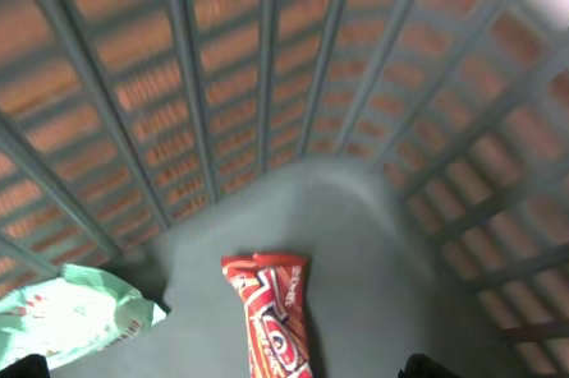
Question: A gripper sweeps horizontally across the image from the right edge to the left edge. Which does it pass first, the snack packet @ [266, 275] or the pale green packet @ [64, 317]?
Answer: the snack packet

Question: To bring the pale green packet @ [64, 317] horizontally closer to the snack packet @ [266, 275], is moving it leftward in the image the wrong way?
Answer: yes

